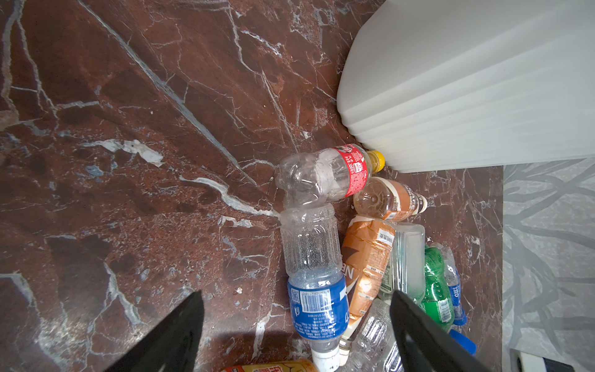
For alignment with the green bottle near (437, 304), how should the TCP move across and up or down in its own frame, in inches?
Right: 8.5 in, then down: 8.0 in
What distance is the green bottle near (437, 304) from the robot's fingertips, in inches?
Roughly 13.0 in
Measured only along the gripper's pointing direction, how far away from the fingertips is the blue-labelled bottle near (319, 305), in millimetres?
Roughly 70 mm
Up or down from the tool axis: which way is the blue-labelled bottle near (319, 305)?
Down
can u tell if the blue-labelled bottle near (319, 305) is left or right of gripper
Right
